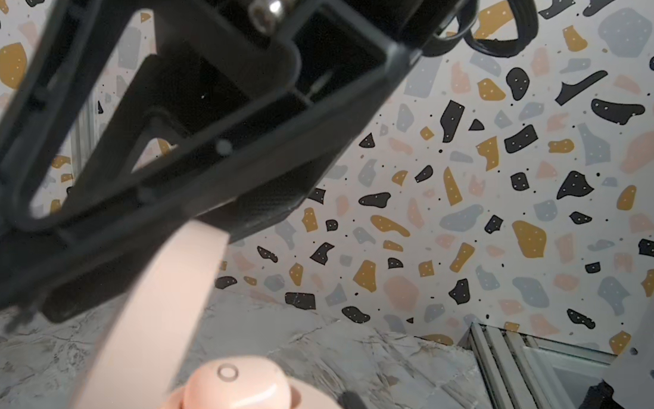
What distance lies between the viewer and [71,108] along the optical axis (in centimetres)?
7.1

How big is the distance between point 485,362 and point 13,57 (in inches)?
32.33

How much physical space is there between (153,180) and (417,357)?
613mm

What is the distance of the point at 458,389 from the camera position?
578 mm

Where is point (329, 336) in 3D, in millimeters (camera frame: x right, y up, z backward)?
(-2, -187, -625)

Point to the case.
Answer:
(317,404)

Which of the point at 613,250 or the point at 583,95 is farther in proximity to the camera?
the point at 613,250

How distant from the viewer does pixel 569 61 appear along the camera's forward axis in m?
0.622

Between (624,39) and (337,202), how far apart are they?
43.1 cm

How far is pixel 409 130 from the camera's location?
66.6 cm

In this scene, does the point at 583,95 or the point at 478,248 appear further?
the point at 478,248

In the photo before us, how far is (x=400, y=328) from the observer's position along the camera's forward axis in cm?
75.5

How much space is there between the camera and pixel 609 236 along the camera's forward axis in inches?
26.77

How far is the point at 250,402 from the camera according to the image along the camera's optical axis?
7.6cm

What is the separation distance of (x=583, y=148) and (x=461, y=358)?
13.00 inches

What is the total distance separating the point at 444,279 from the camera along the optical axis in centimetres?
72.4

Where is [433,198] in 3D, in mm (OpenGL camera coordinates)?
(163, 9, -690)
